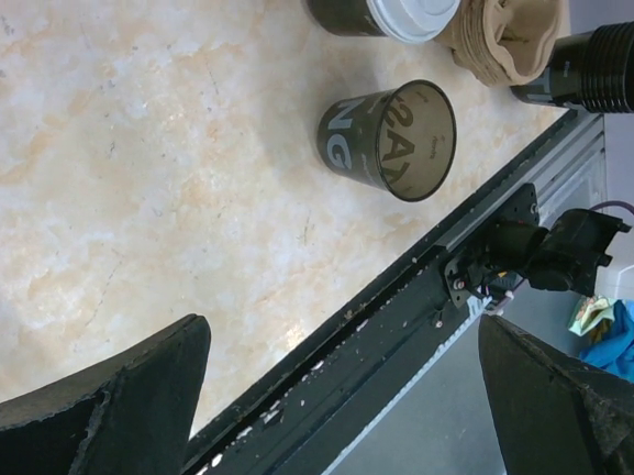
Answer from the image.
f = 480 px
Planning a pinch grasp: is the cup at pixel (x=362, y=151) narrower than the 50mm finger gap? (Y/N)
Answer:
N
So how far is the cup at pixel (x=362, y=151) from the white lid at pixel (x=413, y=21)?
Answer:
92mm
